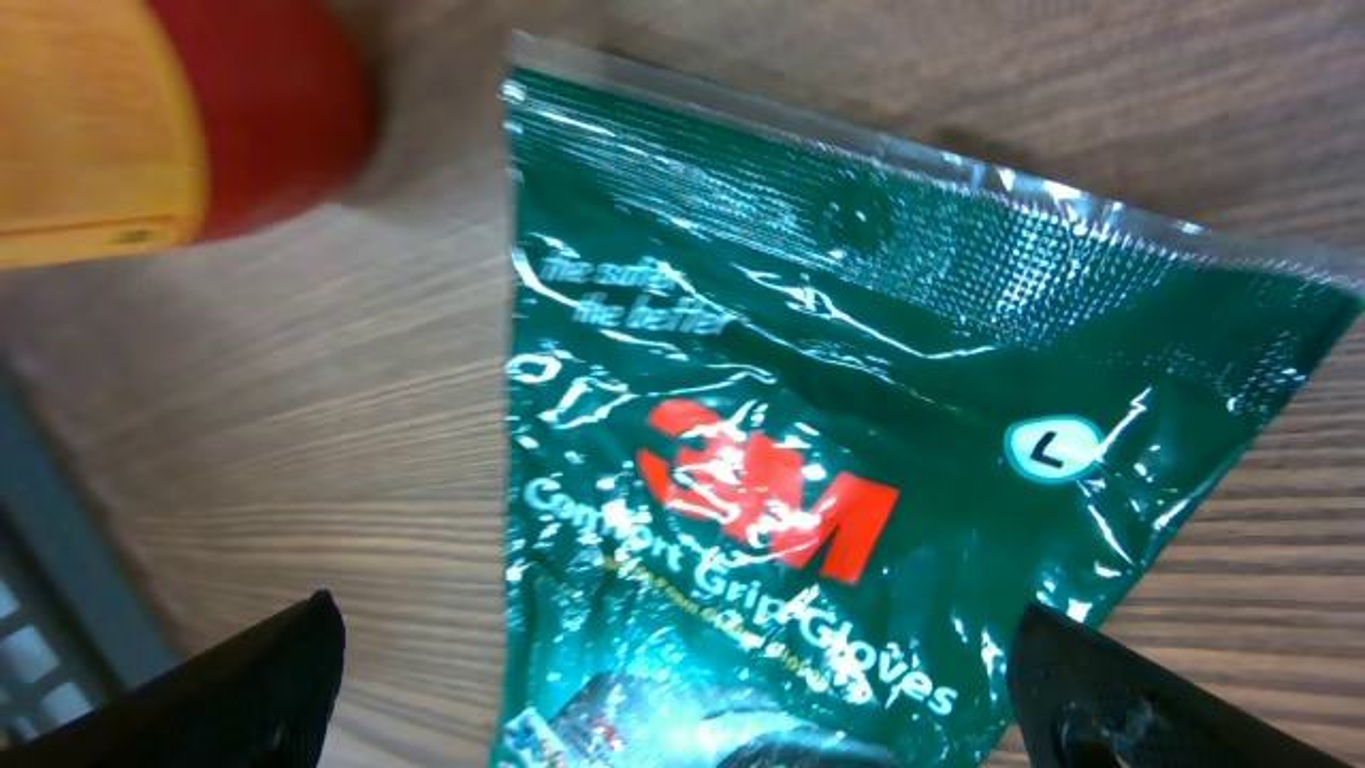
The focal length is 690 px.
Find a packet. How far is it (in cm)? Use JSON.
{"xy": [898, 374], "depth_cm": 12.8}
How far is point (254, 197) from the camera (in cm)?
15.1
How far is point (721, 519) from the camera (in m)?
0.16
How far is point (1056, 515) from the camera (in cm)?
12.7
